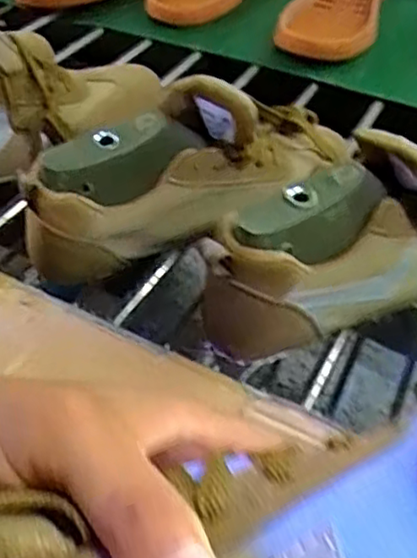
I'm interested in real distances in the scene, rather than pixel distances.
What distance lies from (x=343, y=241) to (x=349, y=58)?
421mm

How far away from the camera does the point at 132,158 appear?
1.452 feet

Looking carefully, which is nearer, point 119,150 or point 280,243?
point 280,243

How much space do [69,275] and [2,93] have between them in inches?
6.84

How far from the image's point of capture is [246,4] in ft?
2.855

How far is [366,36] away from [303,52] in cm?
7.9

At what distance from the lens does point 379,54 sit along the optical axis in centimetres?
82.2

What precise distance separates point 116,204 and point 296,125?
0.178 metres

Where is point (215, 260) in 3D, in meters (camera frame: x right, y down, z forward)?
(0.004, -0.011, 0.385)

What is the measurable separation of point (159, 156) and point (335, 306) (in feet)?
0.511

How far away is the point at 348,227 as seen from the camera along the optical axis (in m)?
0.418

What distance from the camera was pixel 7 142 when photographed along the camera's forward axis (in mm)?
541

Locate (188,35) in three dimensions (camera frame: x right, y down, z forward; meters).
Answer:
(-0.025, -0.309, 0.815)

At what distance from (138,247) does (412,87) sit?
0.413m

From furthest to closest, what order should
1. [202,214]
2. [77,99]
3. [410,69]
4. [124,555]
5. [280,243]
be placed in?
[410,69], [77,99], [202,214], [280,243], [124,555]

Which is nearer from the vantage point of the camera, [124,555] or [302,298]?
[124,555]

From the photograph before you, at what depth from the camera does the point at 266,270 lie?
0.392 meters

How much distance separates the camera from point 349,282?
0.422 m

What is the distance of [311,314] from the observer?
1.363ft

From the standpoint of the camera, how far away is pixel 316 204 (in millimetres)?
399

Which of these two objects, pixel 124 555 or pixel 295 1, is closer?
pixel 124 555

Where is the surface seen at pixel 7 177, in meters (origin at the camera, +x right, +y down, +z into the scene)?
(-0.176, -0.088, 0.558)

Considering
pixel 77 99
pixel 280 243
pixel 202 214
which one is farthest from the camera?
pixel 77 99
